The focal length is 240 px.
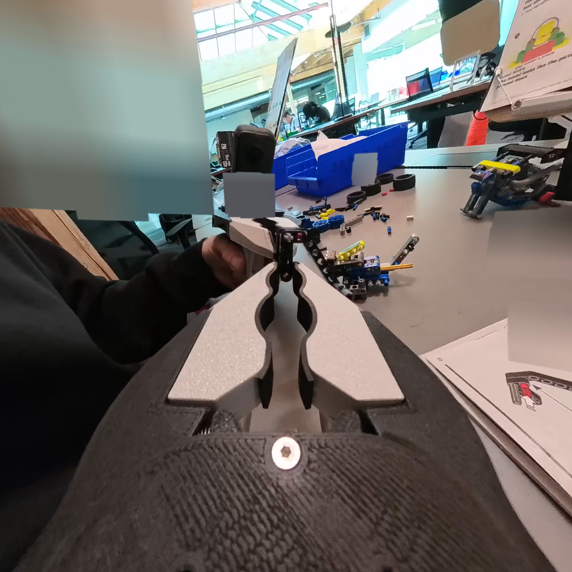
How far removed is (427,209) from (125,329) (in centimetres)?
49.1

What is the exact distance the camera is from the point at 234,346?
79mm

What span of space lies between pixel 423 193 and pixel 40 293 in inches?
22.66

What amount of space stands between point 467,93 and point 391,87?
4348 mm

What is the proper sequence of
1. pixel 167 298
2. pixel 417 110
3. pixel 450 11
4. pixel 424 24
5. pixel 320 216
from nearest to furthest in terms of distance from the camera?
pixel 167 298, pixel 320 216, pixel 450 11, pixel 417 110, pixel 424 24

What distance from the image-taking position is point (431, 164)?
1.996ft

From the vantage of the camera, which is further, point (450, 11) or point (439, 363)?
point (450, 11)

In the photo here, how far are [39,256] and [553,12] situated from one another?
749mm

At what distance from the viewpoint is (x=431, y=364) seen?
18.2 centimetres

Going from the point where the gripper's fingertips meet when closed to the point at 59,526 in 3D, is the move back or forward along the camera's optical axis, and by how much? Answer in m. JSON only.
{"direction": "back", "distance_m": 0.110}

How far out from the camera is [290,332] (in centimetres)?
25.6

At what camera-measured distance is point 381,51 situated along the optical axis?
4.947m

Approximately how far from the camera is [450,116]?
7.365ft

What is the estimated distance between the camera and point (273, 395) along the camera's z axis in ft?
0.655

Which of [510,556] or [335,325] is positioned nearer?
[510,556]

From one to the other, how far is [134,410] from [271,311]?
6.1cm

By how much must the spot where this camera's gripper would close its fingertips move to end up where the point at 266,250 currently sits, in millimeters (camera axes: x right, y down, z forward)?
(-14, -11, 17)

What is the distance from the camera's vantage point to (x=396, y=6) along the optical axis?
4.611 metres

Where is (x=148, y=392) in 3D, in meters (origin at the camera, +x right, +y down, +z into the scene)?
(-0.037, 0.029, 0.065)

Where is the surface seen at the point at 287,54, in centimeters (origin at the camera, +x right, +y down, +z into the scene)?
(0.5, -114.3, 118.6)

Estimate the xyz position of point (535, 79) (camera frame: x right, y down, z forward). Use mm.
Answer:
(368, -304, 354)

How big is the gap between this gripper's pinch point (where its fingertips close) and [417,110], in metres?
2.478

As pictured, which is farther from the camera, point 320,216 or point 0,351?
point 320,216

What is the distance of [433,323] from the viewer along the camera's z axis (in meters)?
0.212

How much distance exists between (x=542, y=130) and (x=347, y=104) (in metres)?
3.483

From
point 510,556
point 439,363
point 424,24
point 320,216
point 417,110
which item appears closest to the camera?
point 510,556

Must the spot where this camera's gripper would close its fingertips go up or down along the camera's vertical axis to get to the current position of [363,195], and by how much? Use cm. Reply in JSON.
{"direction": "up", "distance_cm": 18.1}
